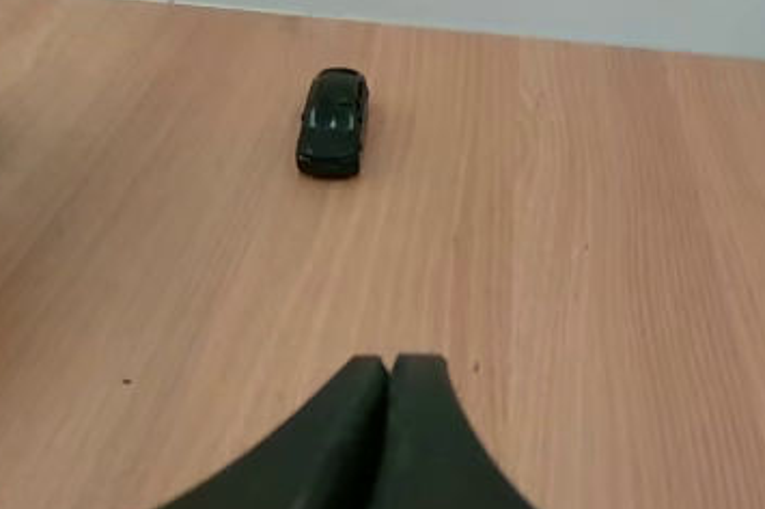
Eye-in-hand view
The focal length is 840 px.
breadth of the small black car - 1.1in.
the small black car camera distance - 14.8in.
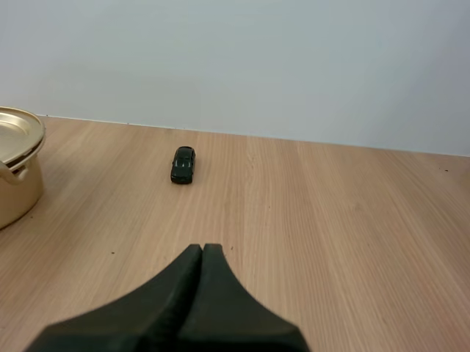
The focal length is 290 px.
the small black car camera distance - 14.8in.
